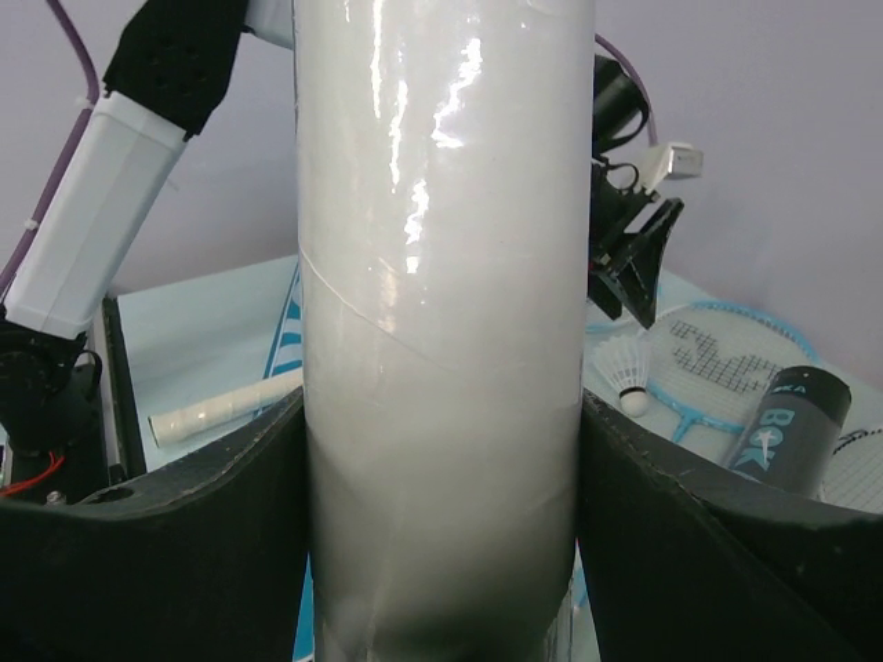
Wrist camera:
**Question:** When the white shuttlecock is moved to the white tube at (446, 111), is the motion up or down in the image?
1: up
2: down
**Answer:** 1

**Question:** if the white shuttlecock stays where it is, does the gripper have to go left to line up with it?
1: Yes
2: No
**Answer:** 2

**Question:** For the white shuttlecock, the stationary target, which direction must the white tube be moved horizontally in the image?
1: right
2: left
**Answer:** 1

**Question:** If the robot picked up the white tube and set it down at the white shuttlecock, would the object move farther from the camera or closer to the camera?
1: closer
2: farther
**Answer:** 2

